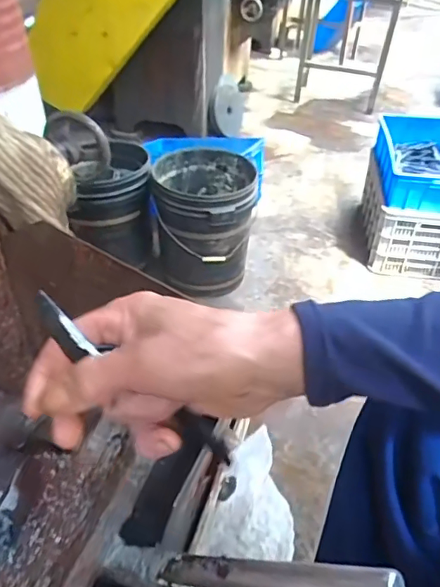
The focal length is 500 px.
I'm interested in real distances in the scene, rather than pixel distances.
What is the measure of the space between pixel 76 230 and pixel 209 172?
0.557m

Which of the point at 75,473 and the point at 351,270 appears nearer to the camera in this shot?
the point at 75,473

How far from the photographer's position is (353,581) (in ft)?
0.768

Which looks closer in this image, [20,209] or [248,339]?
[248,339]

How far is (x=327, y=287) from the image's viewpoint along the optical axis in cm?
200.9

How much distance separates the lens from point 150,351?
0.255 metres

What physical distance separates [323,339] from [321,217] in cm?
219.8

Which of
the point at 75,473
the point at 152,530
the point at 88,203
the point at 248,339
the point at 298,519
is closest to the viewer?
the point at 248,339

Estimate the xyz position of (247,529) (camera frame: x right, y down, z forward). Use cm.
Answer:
(2.7, 23.5, 50.5)

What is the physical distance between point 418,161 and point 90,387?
7.146 ft

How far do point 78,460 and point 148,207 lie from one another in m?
1.507

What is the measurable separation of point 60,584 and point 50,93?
2705mm

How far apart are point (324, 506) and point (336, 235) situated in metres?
1.315

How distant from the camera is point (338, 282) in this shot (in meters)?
2.023

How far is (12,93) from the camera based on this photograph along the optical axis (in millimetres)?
1734

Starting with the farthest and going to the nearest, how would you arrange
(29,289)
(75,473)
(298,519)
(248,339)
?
(298,519) → (29,289) → (75,473) → (248,339)

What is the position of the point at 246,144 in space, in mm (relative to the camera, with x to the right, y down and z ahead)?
(123, -697, 2320)

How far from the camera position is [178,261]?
1.813 meters

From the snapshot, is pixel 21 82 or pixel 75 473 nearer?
pixel 75 473

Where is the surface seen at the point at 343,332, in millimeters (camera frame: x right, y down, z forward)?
(65, 20, 266)

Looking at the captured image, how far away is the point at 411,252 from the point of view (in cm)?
193.3

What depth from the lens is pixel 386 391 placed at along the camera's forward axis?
27.7 centimetres

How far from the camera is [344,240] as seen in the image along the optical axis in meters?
2.221
